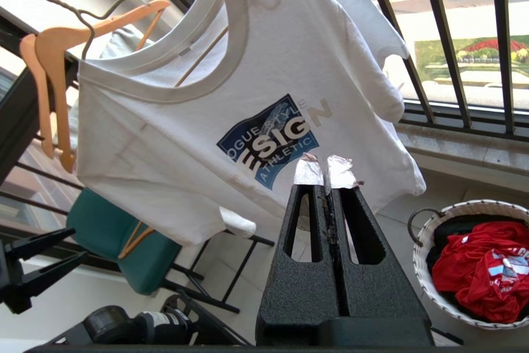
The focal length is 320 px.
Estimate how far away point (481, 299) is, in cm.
82.4
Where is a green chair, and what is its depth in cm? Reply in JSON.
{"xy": [118, 245], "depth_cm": 133.2}
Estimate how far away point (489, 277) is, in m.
0.832
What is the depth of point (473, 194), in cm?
126.1
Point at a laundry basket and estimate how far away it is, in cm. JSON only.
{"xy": [420, 274], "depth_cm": 97.0}
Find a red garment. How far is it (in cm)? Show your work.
Pixel: (489, 269)
Edge pixels: (468, 309), (521, 224)
Apparent size = √((521 − 468)² + (309 − 224)²) = 100 px
Actual size ≈ 28.5 cm
Distance from the camera = focal length × actual size / apparent size = 320 × 28.5 / 100 = 91.2 cm
